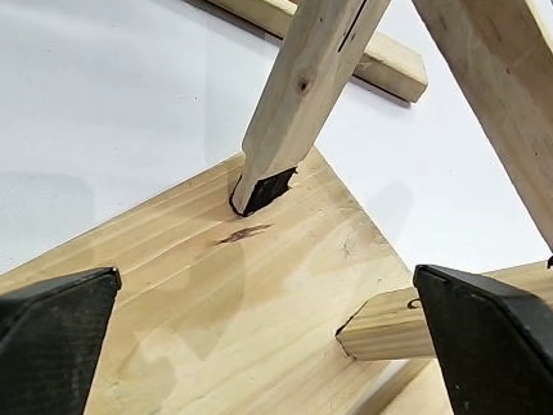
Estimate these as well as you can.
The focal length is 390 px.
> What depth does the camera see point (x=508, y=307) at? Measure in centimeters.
The depth is 6.7 cm.
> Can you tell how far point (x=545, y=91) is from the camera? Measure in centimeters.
I'd say 12.1 cm.
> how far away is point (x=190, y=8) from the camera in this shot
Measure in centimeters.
It's 27.9 cm away.
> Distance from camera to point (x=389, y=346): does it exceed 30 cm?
nope
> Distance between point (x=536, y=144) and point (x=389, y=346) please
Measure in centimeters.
Straight line: 9.5 cm.
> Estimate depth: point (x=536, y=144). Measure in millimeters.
I'd estimate 127 mm.
